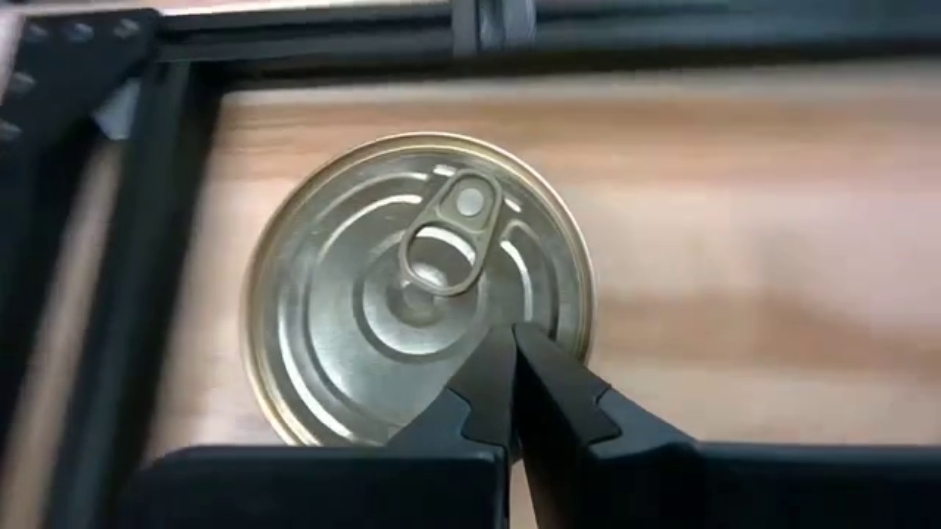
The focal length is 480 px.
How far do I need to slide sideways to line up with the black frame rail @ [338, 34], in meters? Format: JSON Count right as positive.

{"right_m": -0.053}

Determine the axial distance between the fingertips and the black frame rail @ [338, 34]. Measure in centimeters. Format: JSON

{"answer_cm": 7.0}

